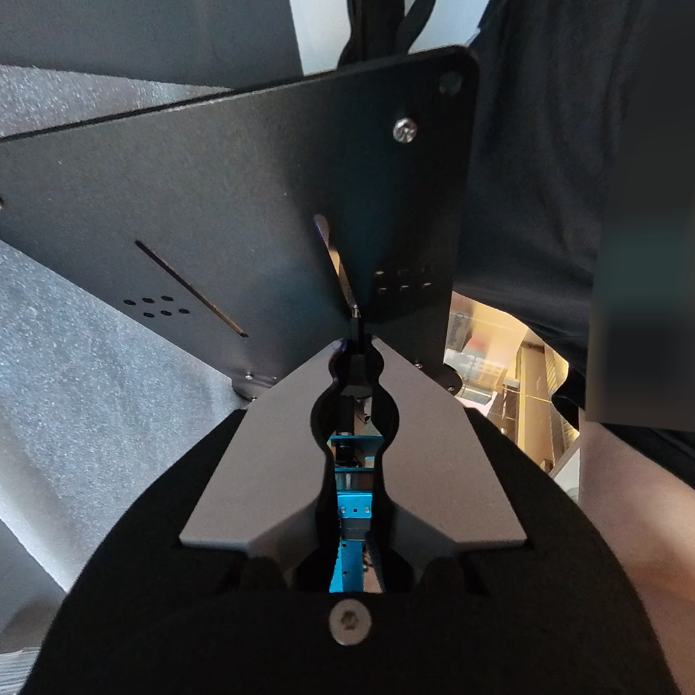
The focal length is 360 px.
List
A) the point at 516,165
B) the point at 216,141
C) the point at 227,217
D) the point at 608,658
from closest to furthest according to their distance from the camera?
the point at 608,658
the point at 216,141
the point at 227,217
the point at 516,165

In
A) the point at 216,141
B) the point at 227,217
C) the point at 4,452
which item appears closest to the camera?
the point at 216,141

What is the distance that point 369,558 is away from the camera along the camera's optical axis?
0.21 metres

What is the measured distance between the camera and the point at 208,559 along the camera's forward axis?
0.06 m

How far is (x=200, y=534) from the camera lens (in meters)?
0.06

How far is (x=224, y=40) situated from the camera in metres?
0.17

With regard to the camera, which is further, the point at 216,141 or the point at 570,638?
the point at 216,141

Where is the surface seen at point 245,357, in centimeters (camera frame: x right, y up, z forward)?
(-5.5, -0.6, 19.7)

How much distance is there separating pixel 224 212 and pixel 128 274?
52mm

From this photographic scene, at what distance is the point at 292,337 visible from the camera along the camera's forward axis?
17.3cm

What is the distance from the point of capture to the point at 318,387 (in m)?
0.10

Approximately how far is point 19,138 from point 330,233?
0.07 m

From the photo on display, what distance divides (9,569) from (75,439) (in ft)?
0.18

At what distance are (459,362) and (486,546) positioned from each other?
3.00 m

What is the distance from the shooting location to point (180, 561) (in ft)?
0.20

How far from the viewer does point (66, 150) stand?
8.4cm

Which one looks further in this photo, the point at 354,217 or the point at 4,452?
the point at 4,452

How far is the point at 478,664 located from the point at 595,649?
0.02 metres

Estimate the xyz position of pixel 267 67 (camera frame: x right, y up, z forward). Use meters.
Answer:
(-0.042, 0.148, 0.204)

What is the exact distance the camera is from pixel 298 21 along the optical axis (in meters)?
0.14

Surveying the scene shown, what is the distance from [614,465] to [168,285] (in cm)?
33.3

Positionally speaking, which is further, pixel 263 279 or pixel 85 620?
pixel 263 279

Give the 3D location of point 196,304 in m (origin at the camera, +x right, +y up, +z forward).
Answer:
(-0.059, 0.017, 0.145)
